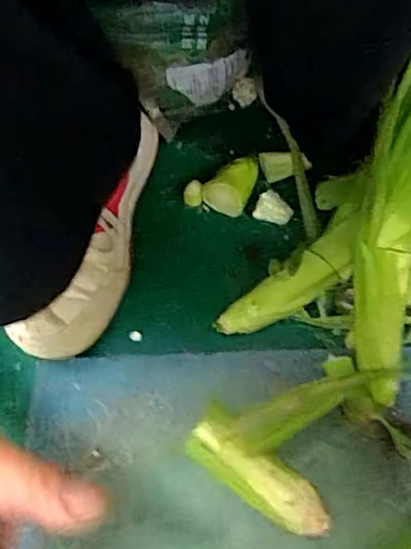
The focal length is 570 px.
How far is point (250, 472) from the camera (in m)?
0.353
